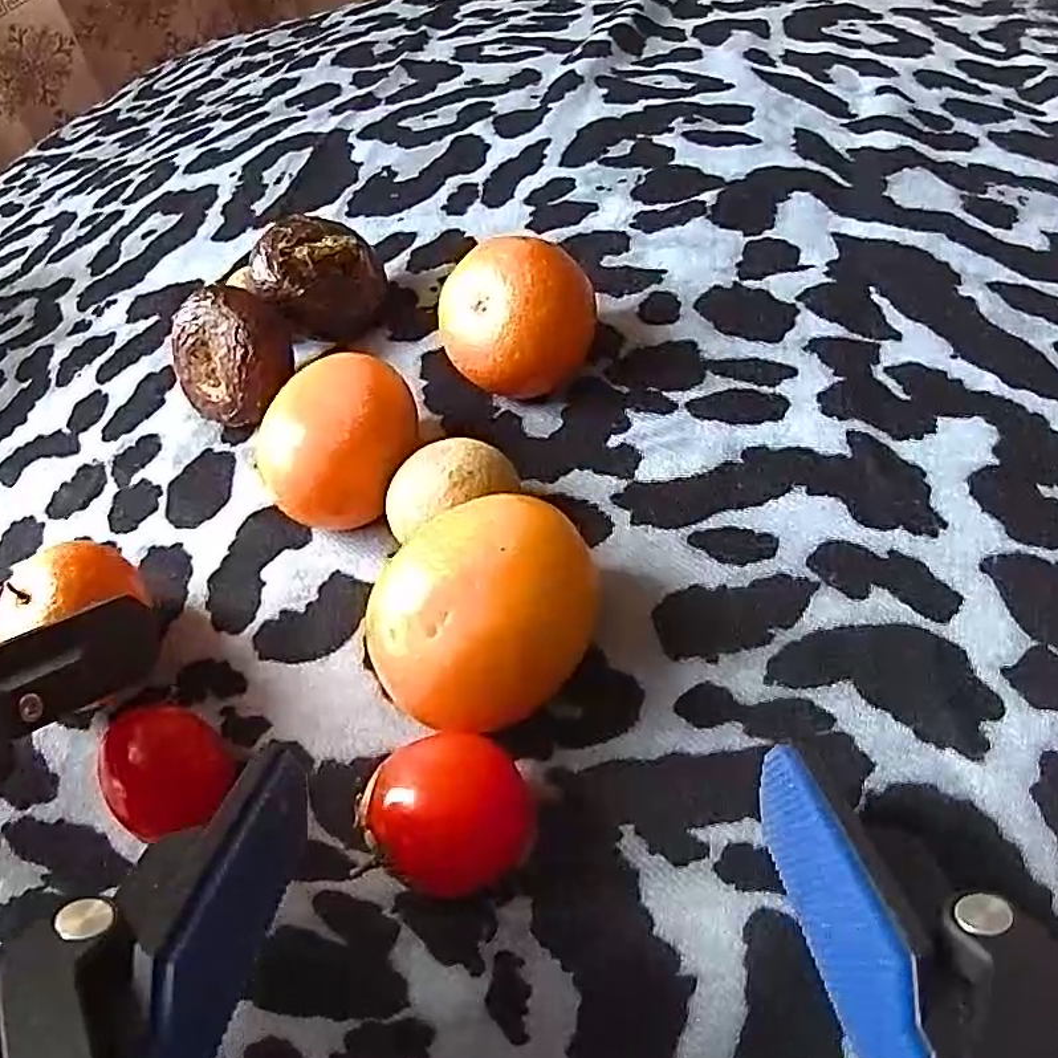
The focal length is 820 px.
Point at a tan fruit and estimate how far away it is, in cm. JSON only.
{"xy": [456, 471], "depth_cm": 15.9}
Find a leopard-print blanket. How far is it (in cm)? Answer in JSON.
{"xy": [1001, 447], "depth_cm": 15.7}
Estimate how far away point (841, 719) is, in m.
0.133
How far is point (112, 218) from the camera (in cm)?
33.8
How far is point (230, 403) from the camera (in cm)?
20.9
